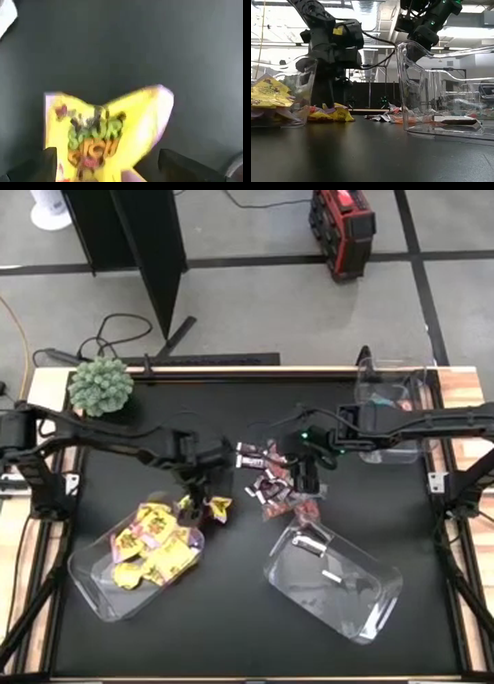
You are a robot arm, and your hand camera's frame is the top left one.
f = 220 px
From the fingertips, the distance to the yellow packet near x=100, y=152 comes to 0.4 inches.
